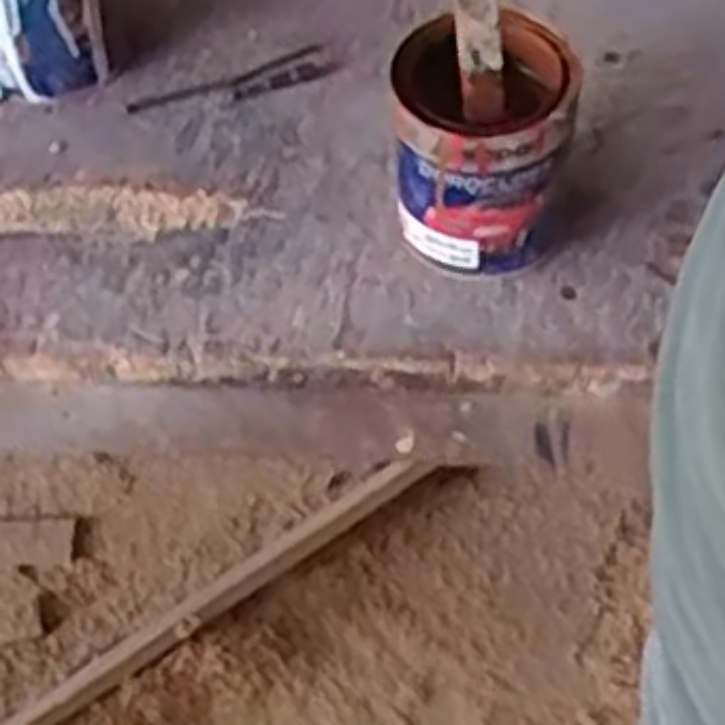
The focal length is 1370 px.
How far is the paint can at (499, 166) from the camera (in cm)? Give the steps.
Opposite edges: (504, 7), (502, 273)
True span ≈ 15.8 cm
Span in the image = √((504 − 502)² + (273 − 7)²) = 266 px
Distance from the camera = focal length × true span ÷ span in the image = 1370 × 15.8 ÷ 266 = 81.4 cm
